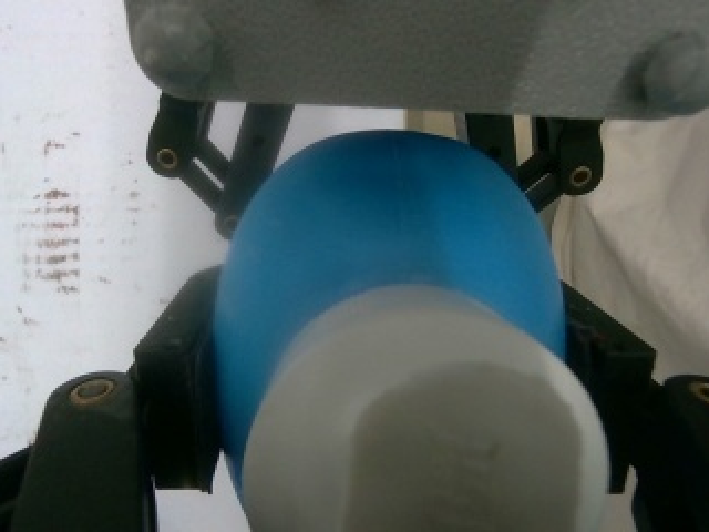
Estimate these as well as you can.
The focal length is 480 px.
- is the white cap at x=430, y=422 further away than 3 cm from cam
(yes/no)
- yes
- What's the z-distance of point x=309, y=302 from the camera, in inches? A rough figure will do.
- 3 in
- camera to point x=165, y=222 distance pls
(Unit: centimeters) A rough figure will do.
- 33 cm
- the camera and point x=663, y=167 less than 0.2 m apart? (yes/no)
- no
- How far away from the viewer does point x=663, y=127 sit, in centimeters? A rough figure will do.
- 41 cm
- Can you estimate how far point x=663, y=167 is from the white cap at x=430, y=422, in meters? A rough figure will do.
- 0.43 m
